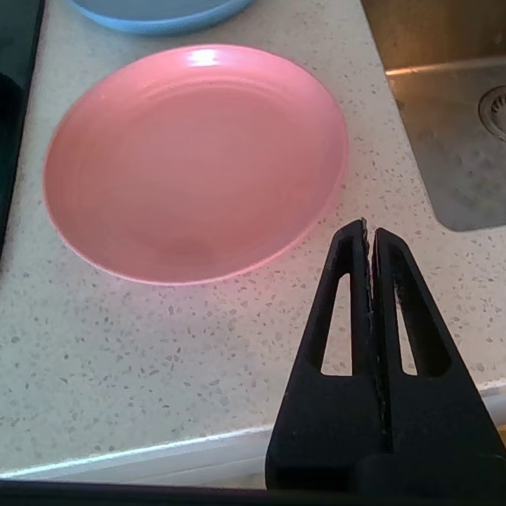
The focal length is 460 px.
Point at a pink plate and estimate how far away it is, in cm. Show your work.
Location: (193, 161)
Edge pixels: (42, 182), (347, 146)
Span in pixels = √((347 − 42)² + (182 − 146)²) = 307 px
True span ≈ 20.7 cm
Distance = focal length × true span / span in pixels = 460 × 20.7 / 307 = 31.0 cm
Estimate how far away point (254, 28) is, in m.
0.41
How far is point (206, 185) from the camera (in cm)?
33.4
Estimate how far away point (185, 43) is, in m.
0.40
